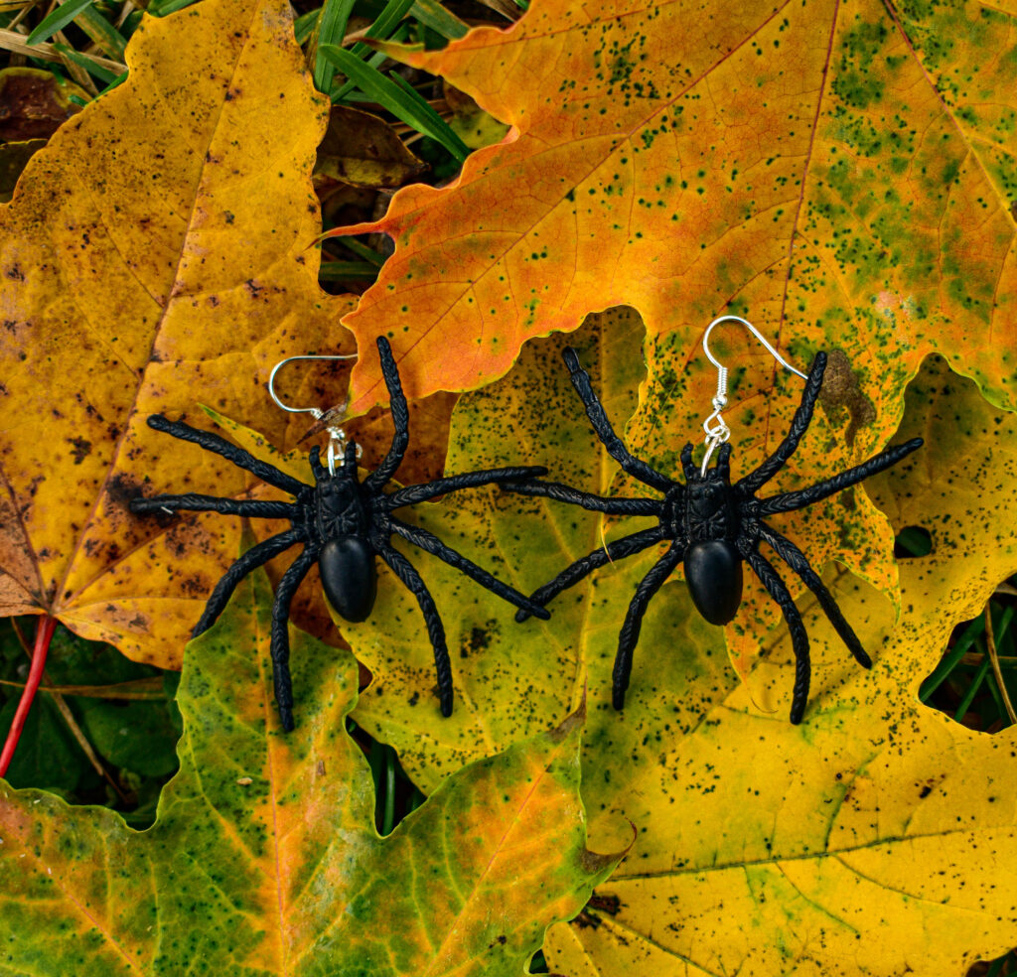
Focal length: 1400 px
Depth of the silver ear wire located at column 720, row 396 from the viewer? 0.194 m
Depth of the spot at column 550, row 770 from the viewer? 0.184 m
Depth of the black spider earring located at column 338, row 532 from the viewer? 0.210 m
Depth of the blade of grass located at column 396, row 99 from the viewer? 0.220 m
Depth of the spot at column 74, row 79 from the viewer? 0.235 m
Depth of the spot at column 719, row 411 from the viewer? 0.197 m
